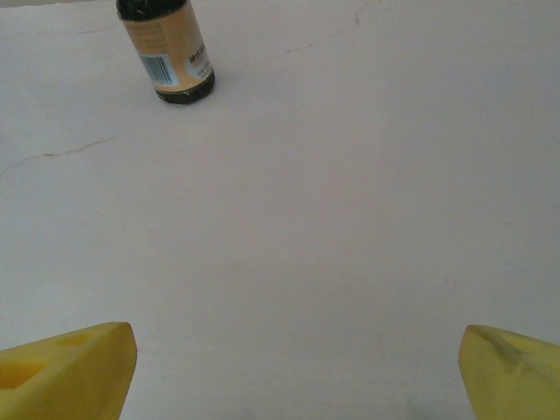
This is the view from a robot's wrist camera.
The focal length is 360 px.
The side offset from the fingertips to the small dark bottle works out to 8.0 centimeters to the left.
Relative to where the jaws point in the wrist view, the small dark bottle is 6.4 centimeters up.
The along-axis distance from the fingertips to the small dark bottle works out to 17.8 centimeters.
